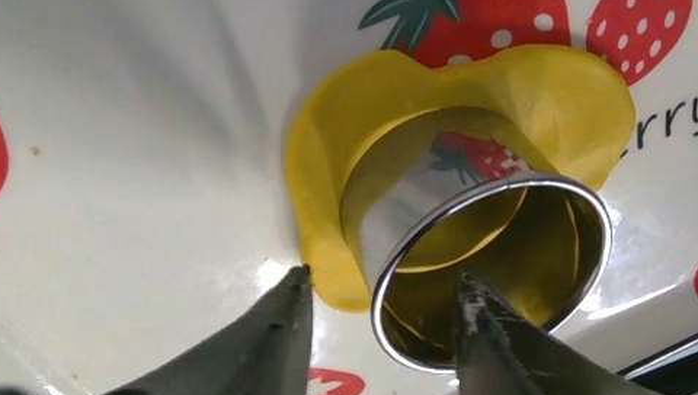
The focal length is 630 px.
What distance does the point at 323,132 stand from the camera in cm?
15.3

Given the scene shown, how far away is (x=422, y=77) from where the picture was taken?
0.151 m

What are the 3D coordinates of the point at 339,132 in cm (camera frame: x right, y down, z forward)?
(-0.2, -1.6, 15.4)

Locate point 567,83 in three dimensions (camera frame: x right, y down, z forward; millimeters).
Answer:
(58, -30, 162)

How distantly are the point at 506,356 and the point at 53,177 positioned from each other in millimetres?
108

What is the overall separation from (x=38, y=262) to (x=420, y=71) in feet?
0.338

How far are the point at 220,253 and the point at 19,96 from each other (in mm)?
61

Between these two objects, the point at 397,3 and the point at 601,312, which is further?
the point at 601,312

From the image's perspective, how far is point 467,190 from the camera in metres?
0.131

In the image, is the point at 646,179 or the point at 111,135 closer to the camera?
the point at 111,135

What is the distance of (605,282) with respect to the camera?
0.223 metres

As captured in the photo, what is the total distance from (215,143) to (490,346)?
85 mm

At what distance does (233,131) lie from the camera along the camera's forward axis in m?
0.149

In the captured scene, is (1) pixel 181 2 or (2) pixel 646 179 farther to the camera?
(2) pixel 646 179

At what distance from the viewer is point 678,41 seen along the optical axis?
0.170m

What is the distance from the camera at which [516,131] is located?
6.20 inches

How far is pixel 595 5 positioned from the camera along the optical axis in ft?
0.513
